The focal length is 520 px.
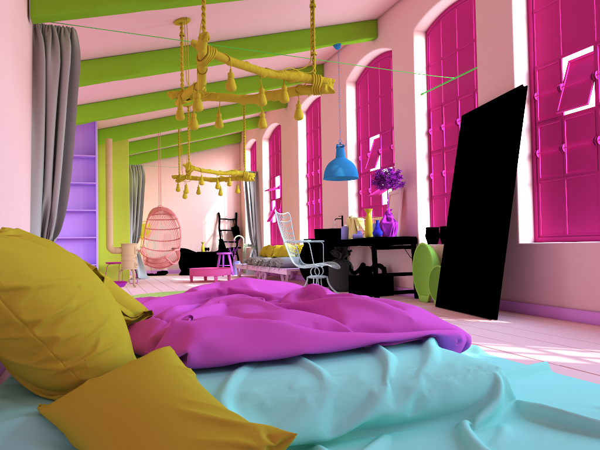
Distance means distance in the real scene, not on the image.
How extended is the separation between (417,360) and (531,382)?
819 millimetres

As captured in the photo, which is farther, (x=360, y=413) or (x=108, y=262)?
(x=108, y=262)

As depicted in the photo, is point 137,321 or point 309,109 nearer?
point 137,321

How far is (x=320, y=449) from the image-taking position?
1.73 meters

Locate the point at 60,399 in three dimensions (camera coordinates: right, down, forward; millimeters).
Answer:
(-728, 511, 1577)

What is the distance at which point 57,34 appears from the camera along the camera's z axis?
15.6 ft

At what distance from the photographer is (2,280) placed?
1588 mm

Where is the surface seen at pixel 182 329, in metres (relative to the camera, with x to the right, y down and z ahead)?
(-0.46, 0.38, 2.03)

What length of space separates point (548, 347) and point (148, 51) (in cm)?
568

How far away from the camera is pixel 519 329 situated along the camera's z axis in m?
4.28

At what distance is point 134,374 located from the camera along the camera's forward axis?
1577 millimetres

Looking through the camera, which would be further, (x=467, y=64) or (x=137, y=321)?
(x=467, y=64)

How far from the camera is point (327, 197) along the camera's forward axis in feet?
31.6

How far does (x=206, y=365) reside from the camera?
2007mm

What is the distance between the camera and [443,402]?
2030 millimetres

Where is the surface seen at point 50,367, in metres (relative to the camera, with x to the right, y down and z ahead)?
(-0.80, 0.44, 1.67)

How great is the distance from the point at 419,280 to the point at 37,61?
483 centimetres

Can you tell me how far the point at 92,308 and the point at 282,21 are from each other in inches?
234

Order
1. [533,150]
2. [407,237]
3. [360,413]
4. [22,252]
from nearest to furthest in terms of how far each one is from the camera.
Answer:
[22,252]
[360,413]
[533,150]
[407,237]

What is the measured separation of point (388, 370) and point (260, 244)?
38.0 ft

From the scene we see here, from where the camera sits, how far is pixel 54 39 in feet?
15.4

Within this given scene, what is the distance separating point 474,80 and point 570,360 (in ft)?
13.1

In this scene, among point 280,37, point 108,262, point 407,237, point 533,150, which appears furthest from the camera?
point 108,262
